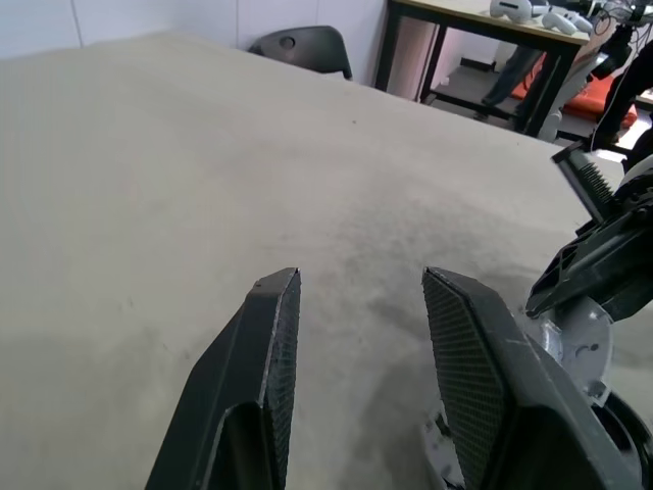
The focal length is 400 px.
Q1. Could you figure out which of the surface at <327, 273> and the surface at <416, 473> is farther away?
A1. It's the surface at <327, 273>.

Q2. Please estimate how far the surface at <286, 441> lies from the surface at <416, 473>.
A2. They're about 0.139m apart.

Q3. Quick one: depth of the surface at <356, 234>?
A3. Maybe 0.325m.

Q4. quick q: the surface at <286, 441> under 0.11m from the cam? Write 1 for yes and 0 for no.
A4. 1

